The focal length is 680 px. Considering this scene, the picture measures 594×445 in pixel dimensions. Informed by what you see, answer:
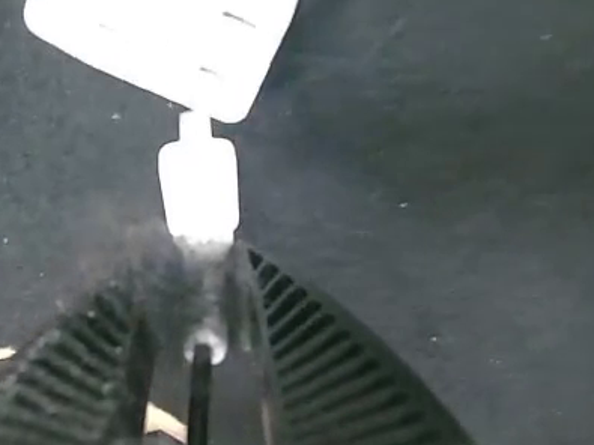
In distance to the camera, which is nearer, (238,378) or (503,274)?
(503,274)

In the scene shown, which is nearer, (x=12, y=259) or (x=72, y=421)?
(x=72, y=421)

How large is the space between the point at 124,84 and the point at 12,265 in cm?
6.7

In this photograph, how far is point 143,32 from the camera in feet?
0.443

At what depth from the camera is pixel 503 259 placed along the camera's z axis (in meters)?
0.185

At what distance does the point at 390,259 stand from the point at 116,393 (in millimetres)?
103

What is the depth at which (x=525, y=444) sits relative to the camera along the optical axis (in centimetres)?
22.5

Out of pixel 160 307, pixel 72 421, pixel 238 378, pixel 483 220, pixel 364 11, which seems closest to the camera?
pixel 72 421

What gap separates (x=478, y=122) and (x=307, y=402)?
9.2cm

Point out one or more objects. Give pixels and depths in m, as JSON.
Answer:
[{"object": "two-prong plug", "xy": [197, 190], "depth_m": 0.126}]

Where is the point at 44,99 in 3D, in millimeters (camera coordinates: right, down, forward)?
(-61, -29, 159)

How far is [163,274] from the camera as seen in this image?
0.125m

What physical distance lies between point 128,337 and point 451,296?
0.109m

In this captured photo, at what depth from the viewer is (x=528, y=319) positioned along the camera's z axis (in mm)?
196

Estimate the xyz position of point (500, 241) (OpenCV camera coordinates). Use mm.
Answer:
(52, 5, 181)

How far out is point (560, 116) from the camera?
0.527 ft

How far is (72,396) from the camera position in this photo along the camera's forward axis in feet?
0.307

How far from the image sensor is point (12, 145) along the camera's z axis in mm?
166
